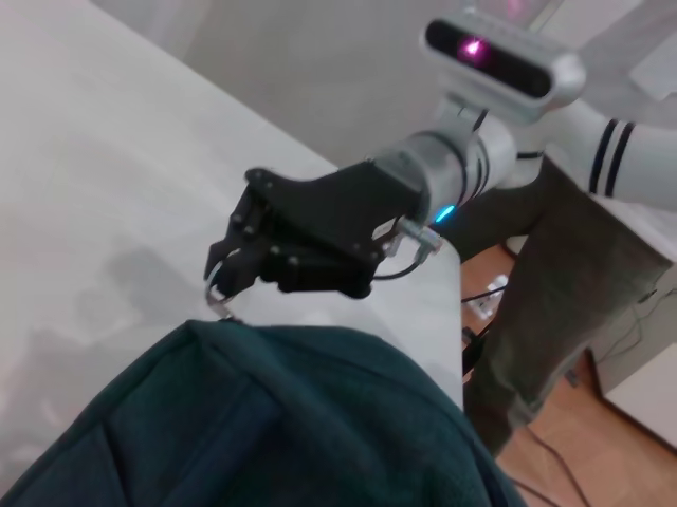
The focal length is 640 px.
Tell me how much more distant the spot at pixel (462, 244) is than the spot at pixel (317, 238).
74.3 cm
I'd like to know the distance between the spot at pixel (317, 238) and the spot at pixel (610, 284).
75.3 cm
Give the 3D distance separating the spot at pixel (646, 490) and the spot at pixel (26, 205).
216.3 cm
